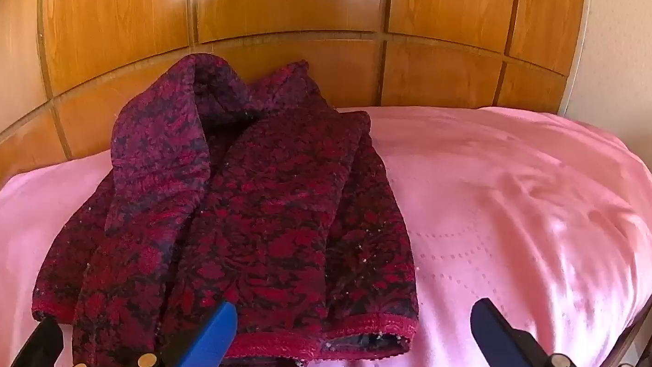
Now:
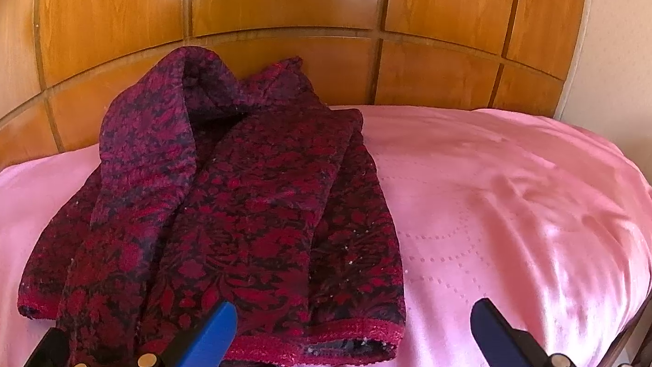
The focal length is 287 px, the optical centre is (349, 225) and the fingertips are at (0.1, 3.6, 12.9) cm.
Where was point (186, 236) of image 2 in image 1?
[204, 239]
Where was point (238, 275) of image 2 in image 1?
[256, 275]
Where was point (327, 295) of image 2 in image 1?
[343, 292]
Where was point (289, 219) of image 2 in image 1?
[304, 220]
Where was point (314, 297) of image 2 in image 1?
[331, 294]
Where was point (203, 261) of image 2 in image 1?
[222, 263]
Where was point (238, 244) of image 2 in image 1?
[255, 245]
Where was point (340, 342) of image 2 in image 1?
[356, 337]
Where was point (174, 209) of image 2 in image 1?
[190, 213]
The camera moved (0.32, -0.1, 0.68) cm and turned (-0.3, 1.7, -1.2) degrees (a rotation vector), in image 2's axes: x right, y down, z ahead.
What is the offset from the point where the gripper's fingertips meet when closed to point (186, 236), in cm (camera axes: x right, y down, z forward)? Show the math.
In image 1: (204, 239)
Lens distortion: too large to triangulate
Depth by eye ≈ 15.9 cm
Right of the camera ≈ -10.2 cm
Down from the camera ≈ 0.7 cm
Offset = (right, down, depth) - fingertips = (-10.2, 0.7, 15.9) - (0.1, 3.6, 12.9) = (-10.3, -2.9, 3.0) cm
Between the fingers? no
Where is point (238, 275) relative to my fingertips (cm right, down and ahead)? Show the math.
In image 1: (256, 275)
Lens distortion: small
With the camera's turn undone = (256, 275) rotated by (0.3, -1.7, 1.2) degrees = (246, 272)
Parallax in x = 246 - 238 = 8 px, too small to triangulate
Depth by eye ≈ 14.7 cm
Right of the camera ≈ -6.1 cm
Down from the camera ≈ 2.8 cm
Offset = (right, down, depth) - fingertips = (-6.1, 2.8, 14.7) - (0.1, 3.6, 12.9) = (-6.2, -0.8, 1.8) cm
Between the fingers? no
